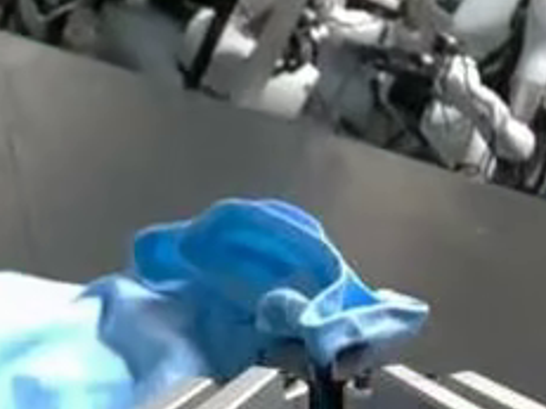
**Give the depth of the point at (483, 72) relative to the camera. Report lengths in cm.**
202cm.

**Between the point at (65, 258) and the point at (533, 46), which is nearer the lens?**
The point at (65, 258).

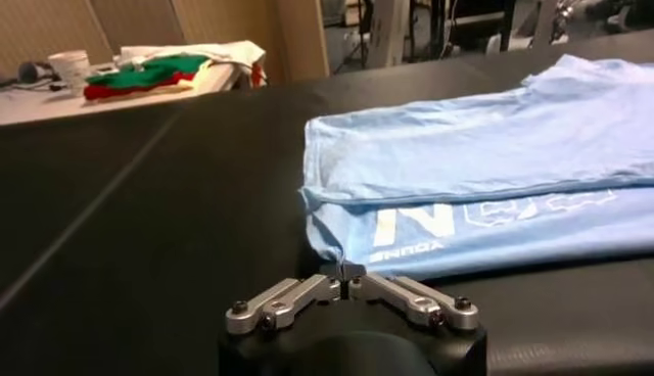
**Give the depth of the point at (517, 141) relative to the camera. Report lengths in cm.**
35cm.

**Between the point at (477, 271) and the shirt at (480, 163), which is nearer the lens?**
The point at (477, 271).

